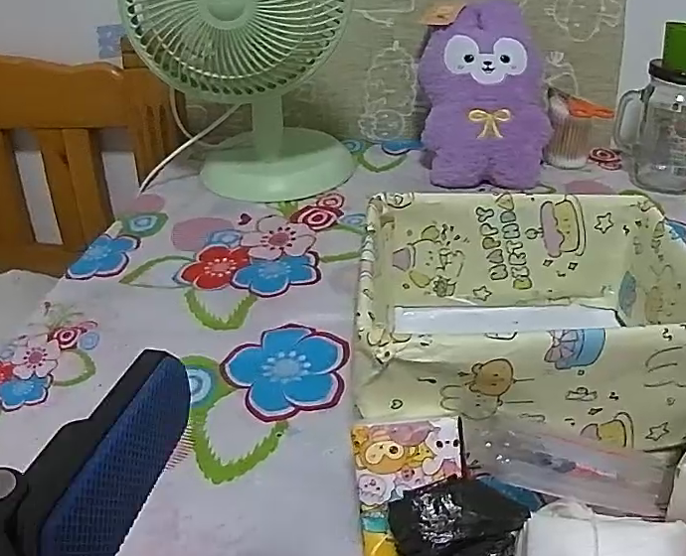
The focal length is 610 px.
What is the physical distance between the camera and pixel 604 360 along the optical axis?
0.275 metres

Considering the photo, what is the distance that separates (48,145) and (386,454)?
73.1cm

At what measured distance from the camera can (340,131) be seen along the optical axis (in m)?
0.767

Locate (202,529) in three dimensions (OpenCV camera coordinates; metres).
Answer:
(-0.077, 0.134, 0.299)

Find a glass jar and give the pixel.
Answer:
(674, 123)

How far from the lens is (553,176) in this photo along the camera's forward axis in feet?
2.144

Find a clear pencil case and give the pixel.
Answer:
(564,465)

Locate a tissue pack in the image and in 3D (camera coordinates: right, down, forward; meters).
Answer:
(406, 471), at (0.026, 0.089, 0.269)

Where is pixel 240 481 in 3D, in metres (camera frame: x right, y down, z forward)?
(-0.060, 0.114, 0.328)

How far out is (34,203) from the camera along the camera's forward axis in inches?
34.20

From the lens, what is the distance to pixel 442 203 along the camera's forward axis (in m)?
0.398

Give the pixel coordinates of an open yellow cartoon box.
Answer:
[536, 310]

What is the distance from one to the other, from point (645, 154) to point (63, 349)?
59.9 centimetres

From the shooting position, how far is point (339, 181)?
25.59 inches

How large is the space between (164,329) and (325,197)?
0.813ft

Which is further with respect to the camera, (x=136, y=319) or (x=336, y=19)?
(x=336, y=19)

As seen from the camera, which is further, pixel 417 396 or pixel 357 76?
pixel 357 76

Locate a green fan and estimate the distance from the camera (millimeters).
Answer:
(236, 24), 481 millimeters

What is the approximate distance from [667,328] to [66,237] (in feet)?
2.769

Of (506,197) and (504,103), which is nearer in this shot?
(506,197)

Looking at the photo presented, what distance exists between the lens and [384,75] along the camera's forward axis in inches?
28.31

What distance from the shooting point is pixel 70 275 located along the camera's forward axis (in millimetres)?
503
